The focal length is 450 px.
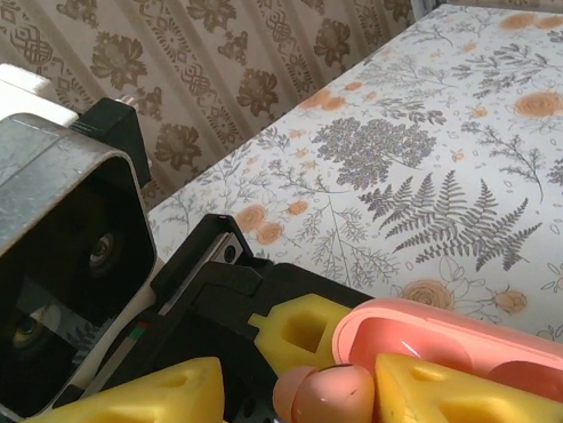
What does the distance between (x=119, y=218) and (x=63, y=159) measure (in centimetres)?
1.8

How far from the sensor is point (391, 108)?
512mm

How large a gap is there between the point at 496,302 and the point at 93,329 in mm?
275

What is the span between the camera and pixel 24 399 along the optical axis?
8.2 cm

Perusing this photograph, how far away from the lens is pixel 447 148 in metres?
0.42

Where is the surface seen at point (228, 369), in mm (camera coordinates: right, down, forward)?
(-15, 47, 133)

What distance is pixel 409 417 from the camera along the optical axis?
0.229 feet

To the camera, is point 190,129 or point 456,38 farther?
point 190,129

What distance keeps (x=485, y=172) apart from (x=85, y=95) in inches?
18.41

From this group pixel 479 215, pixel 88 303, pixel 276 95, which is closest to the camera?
pixel 88 303

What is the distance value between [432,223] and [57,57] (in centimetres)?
45.9

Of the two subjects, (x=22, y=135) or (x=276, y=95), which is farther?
(x=276, y=95)

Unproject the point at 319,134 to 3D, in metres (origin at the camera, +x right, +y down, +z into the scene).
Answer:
(0.046, -0.093, 0.538)

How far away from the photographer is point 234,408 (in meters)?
0.14

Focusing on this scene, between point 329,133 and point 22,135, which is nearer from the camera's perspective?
point 22,135

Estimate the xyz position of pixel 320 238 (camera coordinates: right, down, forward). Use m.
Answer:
(0.036, 0.025, 0.410)

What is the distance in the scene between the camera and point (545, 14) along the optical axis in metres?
0.52

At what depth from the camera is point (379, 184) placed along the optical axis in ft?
1.40

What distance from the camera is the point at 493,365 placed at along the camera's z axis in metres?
0.09

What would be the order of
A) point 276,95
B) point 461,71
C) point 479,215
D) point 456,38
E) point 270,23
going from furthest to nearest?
point 276,95
point 270,23
point 456,38
point 461,71
point 479,215

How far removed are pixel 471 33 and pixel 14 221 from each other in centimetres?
61.1

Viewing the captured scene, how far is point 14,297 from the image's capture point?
0.07 meters

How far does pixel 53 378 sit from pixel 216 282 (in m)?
0.05
